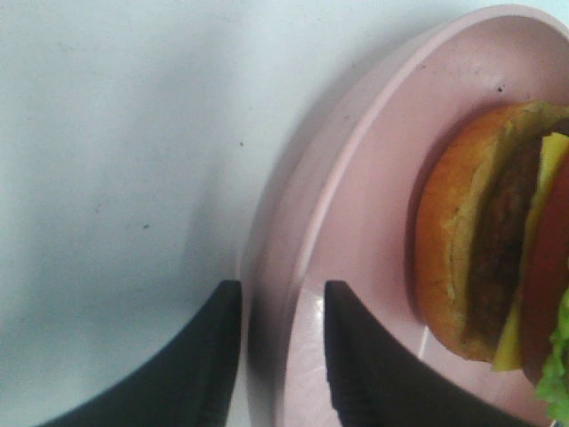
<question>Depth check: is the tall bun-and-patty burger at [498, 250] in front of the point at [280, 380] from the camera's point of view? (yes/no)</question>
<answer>no</answer>
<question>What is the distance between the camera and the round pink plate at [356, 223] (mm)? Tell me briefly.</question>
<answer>Somewhere near 158 mm.</answer>
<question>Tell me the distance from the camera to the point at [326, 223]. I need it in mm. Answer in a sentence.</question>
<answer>I'd estimate 149 mm.</answer>
